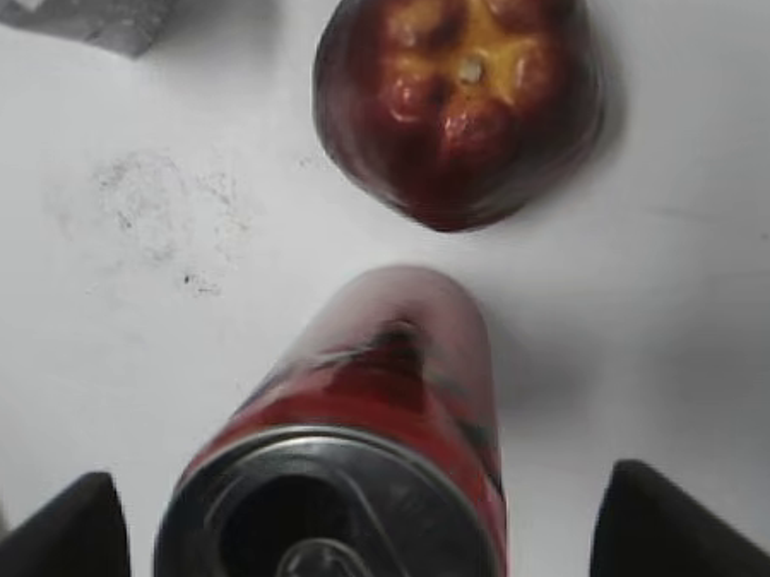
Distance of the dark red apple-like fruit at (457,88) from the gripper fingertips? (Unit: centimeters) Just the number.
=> 9.7
